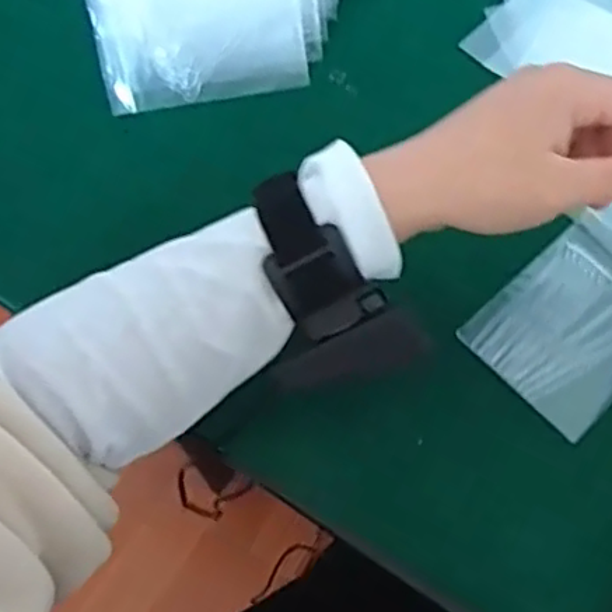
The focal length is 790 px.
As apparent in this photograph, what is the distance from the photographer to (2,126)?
0.77 metres

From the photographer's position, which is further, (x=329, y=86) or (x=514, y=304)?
(x=329, y=86)

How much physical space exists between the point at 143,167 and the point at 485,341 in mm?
243

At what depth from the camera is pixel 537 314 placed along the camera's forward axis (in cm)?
41.9

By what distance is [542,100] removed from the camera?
32.5 cm

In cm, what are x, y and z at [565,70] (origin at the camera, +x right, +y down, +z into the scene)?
(11.0, -10.0, 32.9)

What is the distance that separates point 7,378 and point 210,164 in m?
0.22

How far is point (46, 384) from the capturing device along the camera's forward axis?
1.086 feet

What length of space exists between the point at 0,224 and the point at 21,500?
0.60 m

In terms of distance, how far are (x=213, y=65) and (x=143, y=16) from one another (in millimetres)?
48

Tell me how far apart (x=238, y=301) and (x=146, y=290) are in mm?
41

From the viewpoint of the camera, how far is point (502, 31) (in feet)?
1.62

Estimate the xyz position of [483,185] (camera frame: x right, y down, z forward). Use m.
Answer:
(0.075, -0.051, 0.328)

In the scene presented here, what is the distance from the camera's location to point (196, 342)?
1.083 feet

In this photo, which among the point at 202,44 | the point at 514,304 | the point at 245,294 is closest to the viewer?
the point at 245,294

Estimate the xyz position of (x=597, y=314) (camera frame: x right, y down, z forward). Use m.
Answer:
(0.157, 0.005, 0.418)

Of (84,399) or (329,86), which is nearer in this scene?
(84,399)

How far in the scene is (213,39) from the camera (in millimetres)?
473

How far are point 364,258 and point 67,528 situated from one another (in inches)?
6.45

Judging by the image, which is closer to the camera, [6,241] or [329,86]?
[329,86]

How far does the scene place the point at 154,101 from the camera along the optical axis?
0.48 meters

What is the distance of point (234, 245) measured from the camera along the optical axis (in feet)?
1.08

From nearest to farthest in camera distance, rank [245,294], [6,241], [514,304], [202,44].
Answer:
[245,294] < [514,304] < [202,44] < [6,241]
